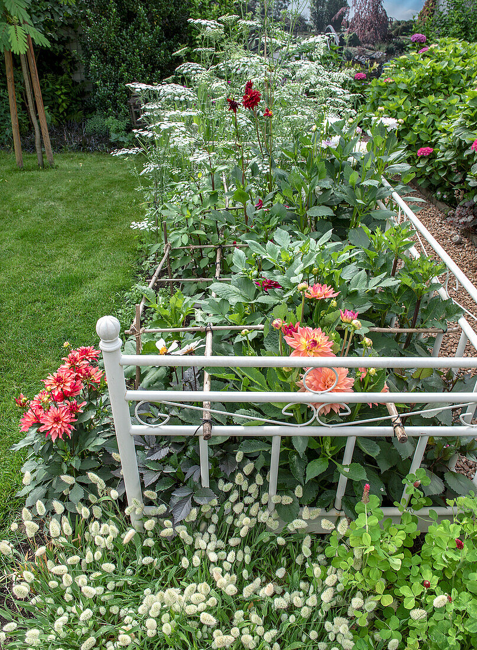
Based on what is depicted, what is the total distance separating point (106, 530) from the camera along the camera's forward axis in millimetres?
1375

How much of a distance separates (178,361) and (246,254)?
3.73ft

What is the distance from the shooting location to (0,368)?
271 centimetres

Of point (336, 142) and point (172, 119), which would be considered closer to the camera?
point (336, 142)

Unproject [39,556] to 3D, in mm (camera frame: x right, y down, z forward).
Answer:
(-664, 773, 1509)

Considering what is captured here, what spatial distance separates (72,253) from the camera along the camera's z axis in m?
4.02

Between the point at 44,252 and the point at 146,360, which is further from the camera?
the point at 44,252

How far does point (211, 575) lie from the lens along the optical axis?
55.5 inches

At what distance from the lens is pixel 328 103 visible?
3.51m

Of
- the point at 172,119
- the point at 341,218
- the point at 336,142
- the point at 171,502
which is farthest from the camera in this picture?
the point at 172,119

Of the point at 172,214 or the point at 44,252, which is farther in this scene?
the point at 44,252

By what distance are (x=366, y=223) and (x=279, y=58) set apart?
2.00 meters

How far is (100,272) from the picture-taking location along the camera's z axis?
373cm

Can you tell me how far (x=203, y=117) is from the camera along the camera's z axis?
346 cm

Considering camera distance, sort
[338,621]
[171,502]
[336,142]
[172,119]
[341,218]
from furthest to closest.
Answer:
[172,119], [336,142], [341,218], [171,502], [338,621]

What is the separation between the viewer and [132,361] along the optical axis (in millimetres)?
1259

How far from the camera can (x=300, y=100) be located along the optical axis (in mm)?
3518

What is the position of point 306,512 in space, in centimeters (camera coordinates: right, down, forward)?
(21, 57, 138)

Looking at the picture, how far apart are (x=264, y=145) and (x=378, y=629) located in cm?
279

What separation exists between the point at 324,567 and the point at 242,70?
3466 mm

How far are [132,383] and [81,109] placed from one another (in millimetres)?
7409

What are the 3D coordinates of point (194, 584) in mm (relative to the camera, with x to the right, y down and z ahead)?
(-117, 687, 1200)

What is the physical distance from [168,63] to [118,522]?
7688mm
